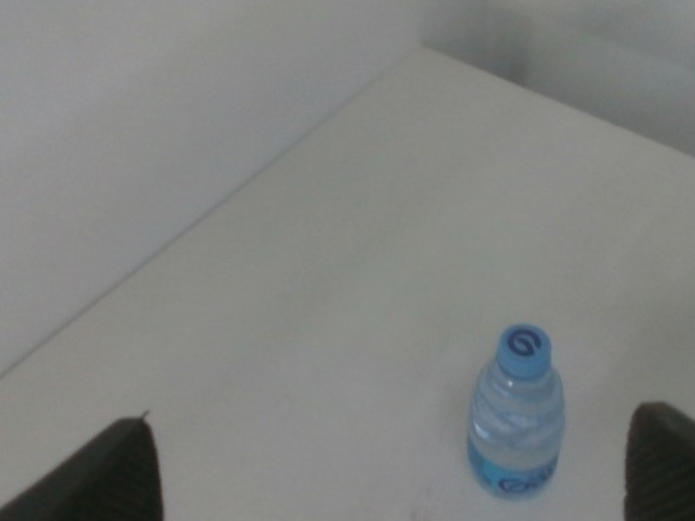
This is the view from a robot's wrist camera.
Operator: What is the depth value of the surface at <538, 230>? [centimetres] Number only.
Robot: 72.5
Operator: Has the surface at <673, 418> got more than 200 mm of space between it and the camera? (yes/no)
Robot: no
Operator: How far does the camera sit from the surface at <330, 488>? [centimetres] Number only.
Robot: 58.4
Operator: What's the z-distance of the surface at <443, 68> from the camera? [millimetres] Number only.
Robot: 901
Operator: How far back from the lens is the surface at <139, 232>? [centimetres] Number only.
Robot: 73.3
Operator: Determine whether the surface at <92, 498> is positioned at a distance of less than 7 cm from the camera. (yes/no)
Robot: no
